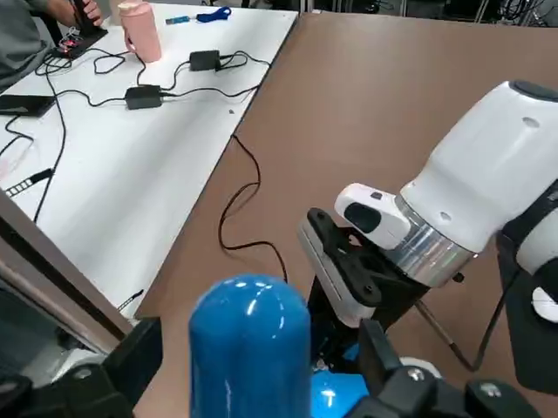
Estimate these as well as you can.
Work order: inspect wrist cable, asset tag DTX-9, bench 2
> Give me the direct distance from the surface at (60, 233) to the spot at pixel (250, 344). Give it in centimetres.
Approx. 63cm.
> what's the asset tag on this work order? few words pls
Asset tag DTX-9
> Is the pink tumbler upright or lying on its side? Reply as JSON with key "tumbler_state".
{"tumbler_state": "upright"}
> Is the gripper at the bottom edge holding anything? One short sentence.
It looks like no, though a shiny blue rounded object sits between its black fingers.
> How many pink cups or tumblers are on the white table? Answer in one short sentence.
There is one pink tumbler on the white table.
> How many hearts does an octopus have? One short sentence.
An octopus has three hearts.
